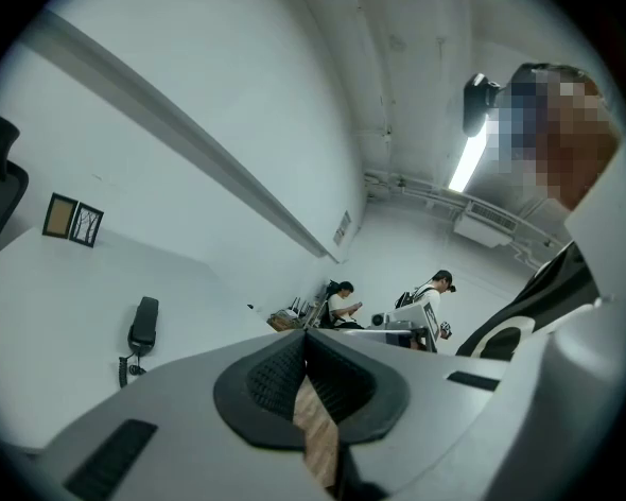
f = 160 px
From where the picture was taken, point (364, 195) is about 2.96m away.
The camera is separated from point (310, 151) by 1.34m.
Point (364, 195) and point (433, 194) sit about 1.23m from each other.
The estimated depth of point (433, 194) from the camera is 2.26m.
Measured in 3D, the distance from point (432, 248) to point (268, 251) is 2.81m.
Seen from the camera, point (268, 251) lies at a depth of 1.55m.
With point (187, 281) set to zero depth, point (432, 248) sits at 1.95m.
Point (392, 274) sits 2.72m from the camera.
